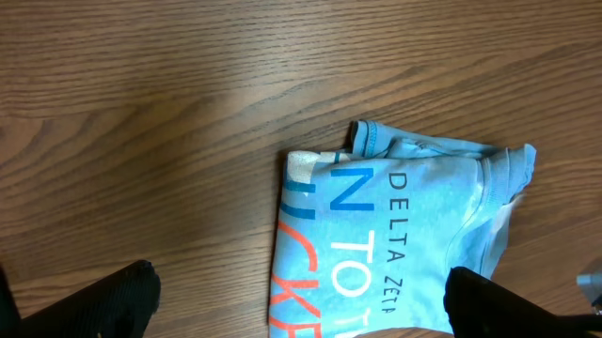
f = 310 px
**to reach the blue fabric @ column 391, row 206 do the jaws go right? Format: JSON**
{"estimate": true}

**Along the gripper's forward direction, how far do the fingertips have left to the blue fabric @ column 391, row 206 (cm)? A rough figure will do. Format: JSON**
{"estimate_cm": 13}

